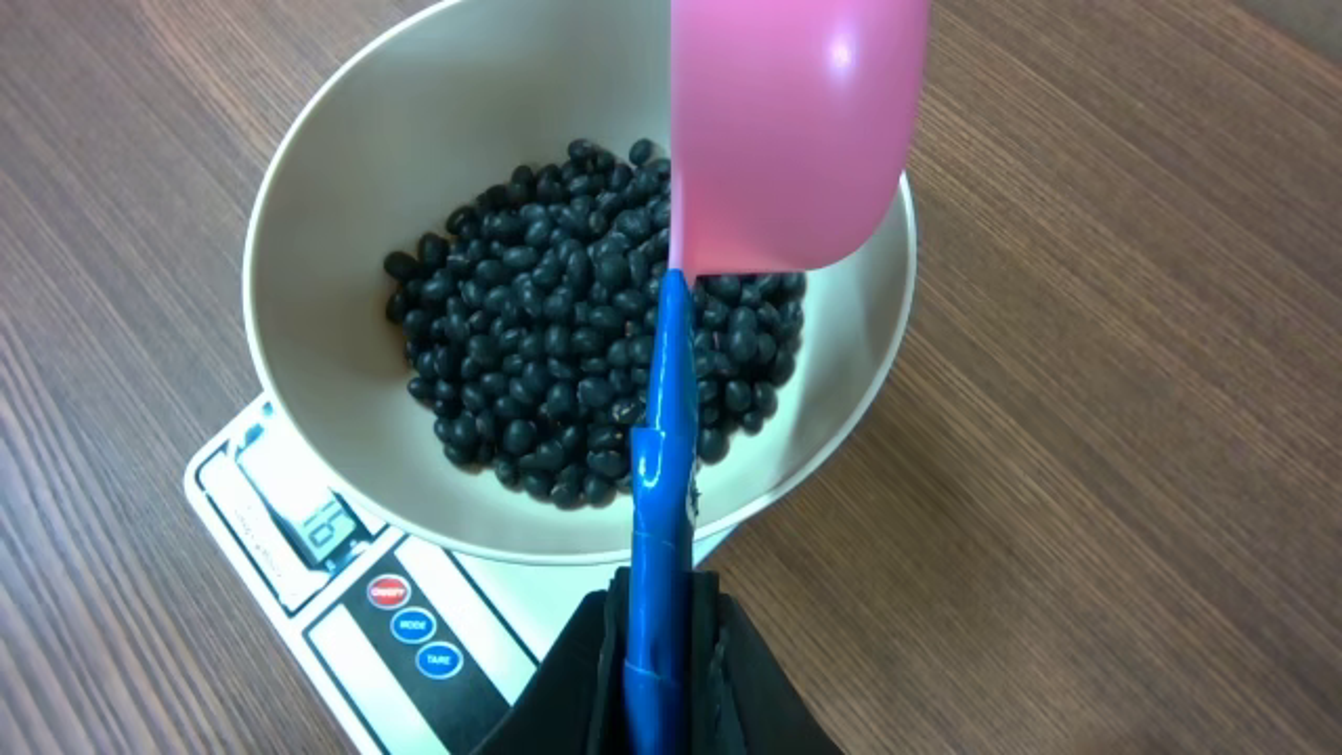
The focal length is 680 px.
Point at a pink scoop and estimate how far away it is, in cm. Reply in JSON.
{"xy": [793, 70], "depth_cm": 10.0}
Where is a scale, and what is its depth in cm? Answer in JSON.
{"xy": [416, 626], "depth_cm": 22.0}
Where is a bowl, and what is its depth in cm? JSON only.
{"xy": [500, 76], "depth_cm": 21.6}
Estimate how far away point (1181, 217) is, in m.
0.276
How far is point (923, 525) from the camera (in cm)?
24.2
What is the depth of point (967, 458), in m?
0.249
